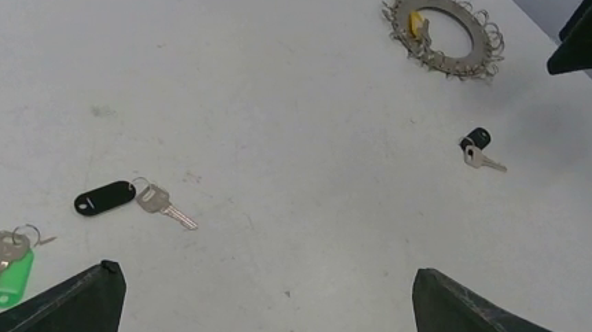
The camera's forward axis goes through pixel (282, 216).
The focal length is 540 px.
[request] If the gripper's fingertips are the origin and the axes are the camera's (x right, y down, z forward), what are the black tag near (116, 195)'s coordinates in m?
[reply] [-0.126, -0.033, 0.274]
[request] Locate the green-tagged key relative to the gripper fingertips. Express the answer as x, y, z in m on the camera axes x right, y down, z forward.
[reply] [-0.182, 0.034, 0.216]
